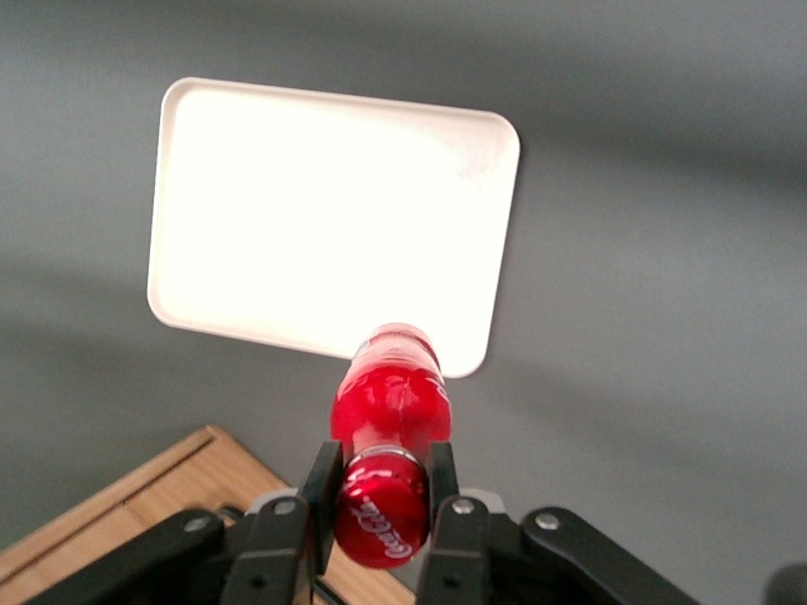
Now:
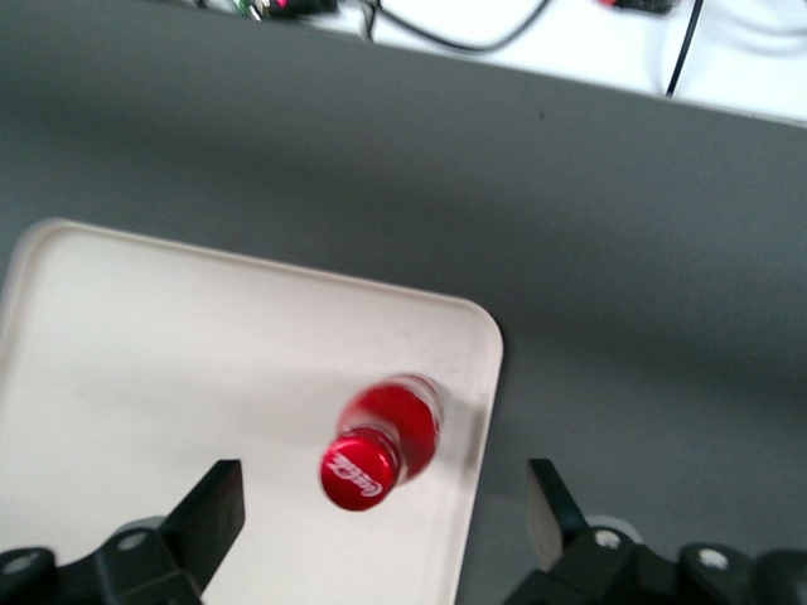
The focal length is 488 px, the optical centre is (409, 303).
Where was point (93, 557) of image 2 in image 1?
on the gripper
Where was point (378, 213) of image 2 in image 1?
[417, 51]
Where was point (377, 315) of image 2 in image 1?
[421, 133]
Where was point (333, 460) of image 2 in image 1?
moved
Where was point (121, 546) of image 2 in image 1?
on the gripper
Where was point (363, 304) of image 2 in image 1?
[410, 125]
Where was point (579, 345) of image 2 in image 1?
[573, 145]
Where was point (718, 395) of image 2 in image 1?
[676, 176]
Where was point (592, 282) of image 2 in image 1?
[584, 95]
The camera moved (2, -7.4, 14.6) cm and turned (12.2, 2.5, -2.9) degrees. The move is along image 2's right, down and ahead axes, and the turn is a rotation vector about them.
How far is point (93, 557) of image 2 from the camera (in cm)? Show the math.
In image 1: it moves with the camera, so can't triangulate
Depth by eye ≈ 9.4 cm
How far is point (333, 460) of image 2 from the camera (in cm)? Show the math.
In image 1: it moved, so can't triangulate
Depth by eye ≈ 20.7 cm
